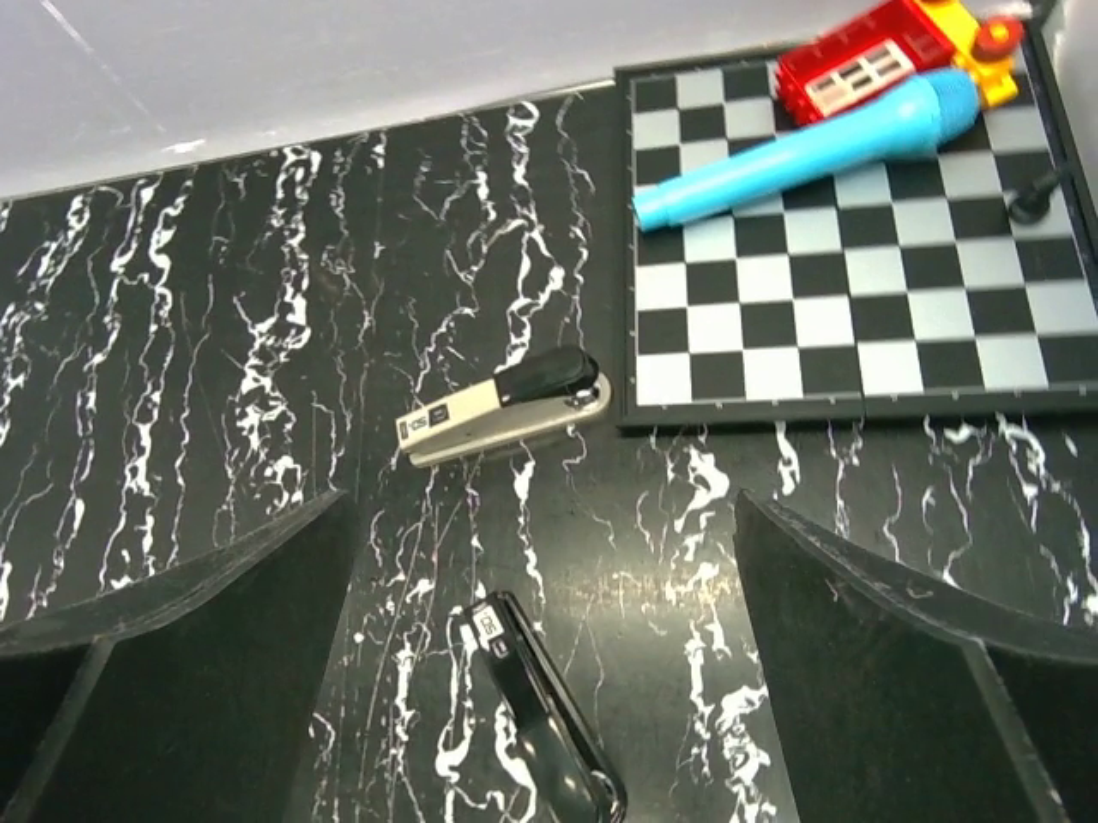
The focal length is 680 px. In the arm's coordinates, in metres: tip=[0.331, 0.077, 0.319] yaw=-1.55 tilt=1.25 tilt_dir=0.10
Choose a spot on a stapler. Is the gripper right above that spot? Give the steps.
Stapler: pixel (555, 390)
Going straight down, the gripper lands at: (648, 622)
Error right in the image: about -0.049 m
Error up in the image: about 0.140 m
Image right, in the arm's axes = (cos(yaw), sin(yaw)) = (cos(-1.55), sin(-1.55)) = (0.021, -1.000)
Image up, in the arm's axes = (-sin(yaw), cos(yaw)) = (1.000, 0.021)
Move = error right * image right + error up * image up = -0.049 * (0.021, -1.000) + 0.140 * (1.000, 0.021) = (0.139, 0.052) m
Target = tip + move = (0.331, 0.077) + (0.139, 0.052) = (0.470, 0.129) m
Length of the move = sqrt(0.139^2 + 0.052^2) = 0.148 m
Lined up (within 0.02 m)? 0.148 >= 0.02, so no
